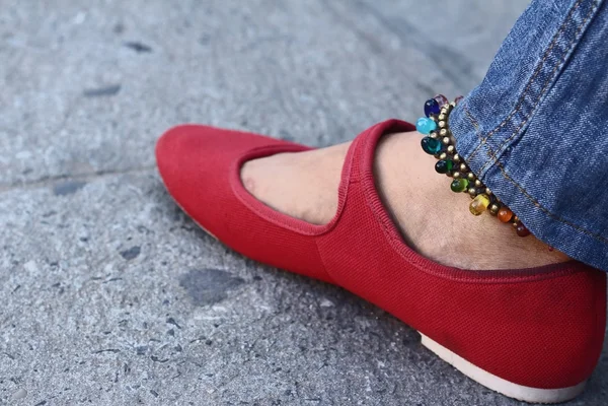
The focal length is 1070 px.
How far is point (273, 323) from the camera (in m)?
0.563
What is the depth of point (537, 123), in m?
0.468
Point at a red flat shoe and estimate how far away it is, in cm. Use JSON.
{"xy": [393, 275], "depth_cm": 52.6}
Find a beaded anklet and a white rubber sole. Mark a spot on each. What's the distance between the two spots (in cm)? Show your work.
Beaded anklet: at (457, 163), depth ≈ 49.9 cm
White rubber sole: at (480, 373), depth ≈ 53.0 cm
Offset in the image plane ≈ 10.4 cm
Depth offset = 53.0 − 49.9 = 3.1 cm
Straight-line distance = √(offset in the image plane² + depth offset²) = √(10.4² + 3.1²) = 10.9 cm
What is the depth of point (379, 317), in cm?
57.5
